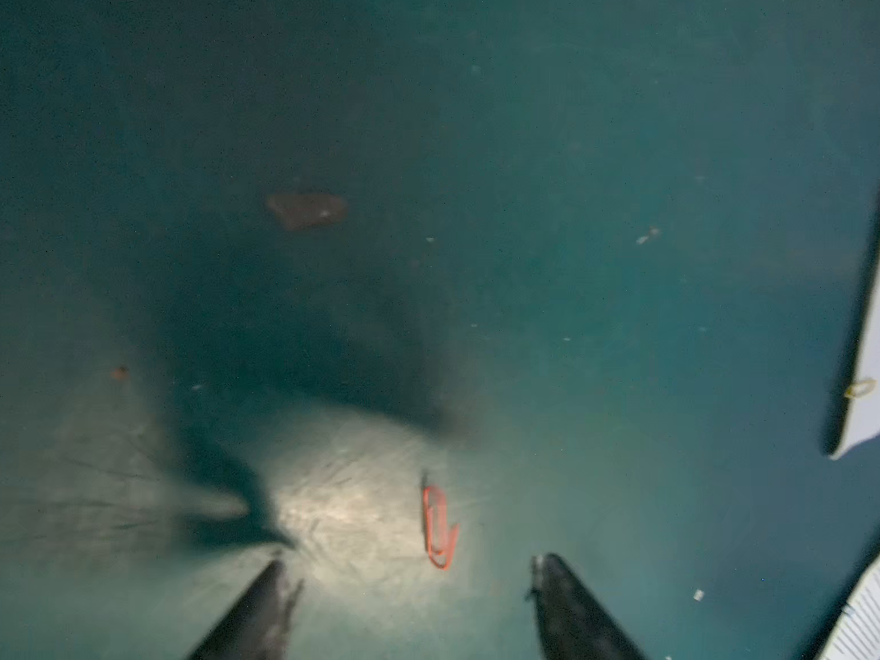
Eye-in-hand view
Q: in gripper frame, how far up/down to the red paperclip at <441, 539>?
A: 22 millimeters down
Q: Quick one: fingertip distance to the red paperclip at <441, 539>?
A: 34 millimeters
